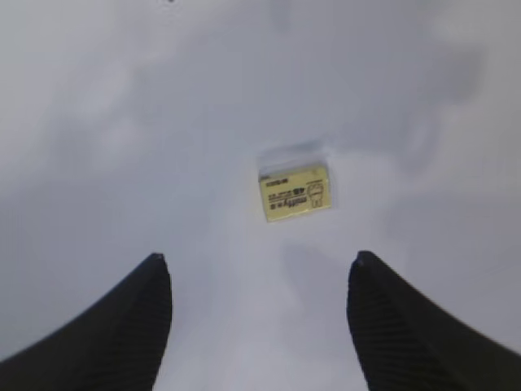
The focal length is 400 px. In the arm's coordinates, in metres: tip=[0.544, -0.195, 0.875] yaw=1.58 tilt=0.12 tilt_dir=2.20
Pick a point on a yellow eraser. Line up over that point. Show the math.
Yellow eraser: at (295, 192)
Spot straight below the gripper: (239, 175)
Error right in the picture ≈ 0.026 m
Error up in the picture ≈ -0.005 m
Picture right, in the arm's axes = (cos(yaw), sin(yaw)) = (cos(1.58), sin(1.58)) = (-0.009, 1.000)
Picture up, in the arm's axes = (-sin(yaw), cos(yaw)) = (-1.000, -0.009)
Move = error right × picture right + error up × picture up = 0.026 × (-0.009, 1.000) + (-0.005) × (-1.000, -0.009) = (0.005, 0.026) m
Goal = tip + move = (0.544, -0.195) + (0.005, 0.026) = (0.549, -0.169) m
Distance to move = √(0.005² + 0.026²) = 0.026 m
Already lined up (within 0.02 m)? 0.026 ≥ 0.02, so no
